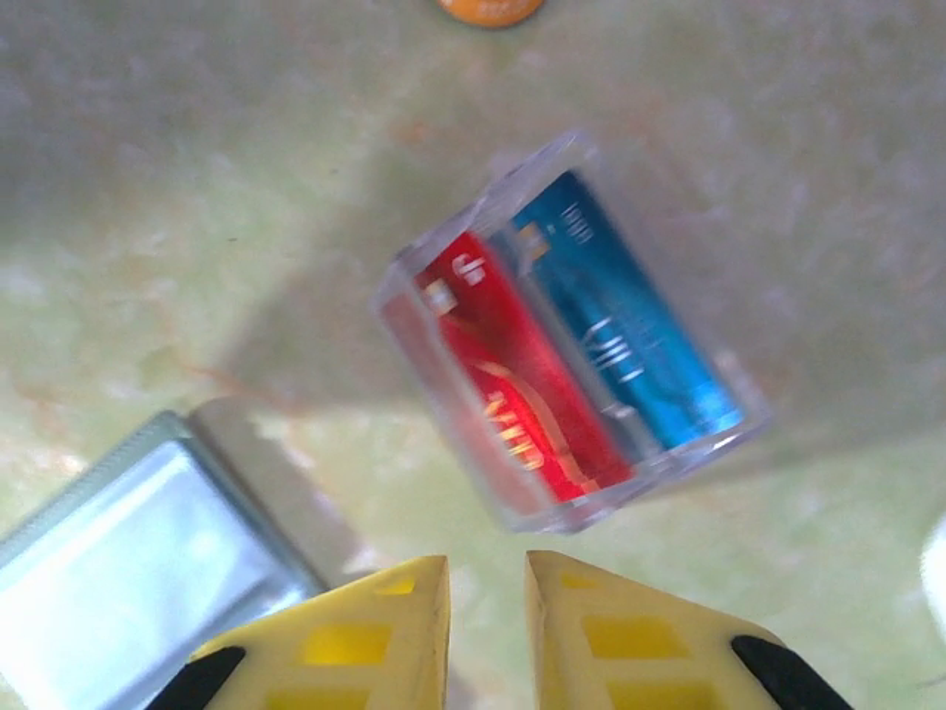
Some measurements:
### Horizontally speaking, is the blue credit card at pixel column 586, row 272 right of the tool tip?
yep

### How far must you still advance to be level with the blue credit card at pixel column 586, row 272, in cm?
about 9.9 cm

